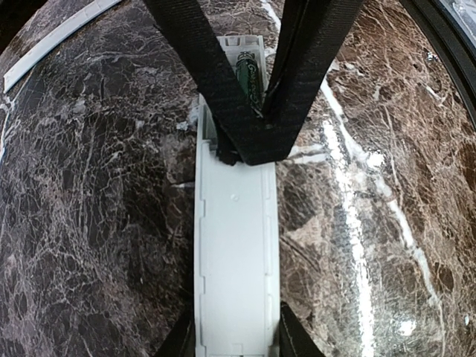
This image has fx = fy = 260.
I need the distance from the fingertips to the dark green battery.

10.4 cm

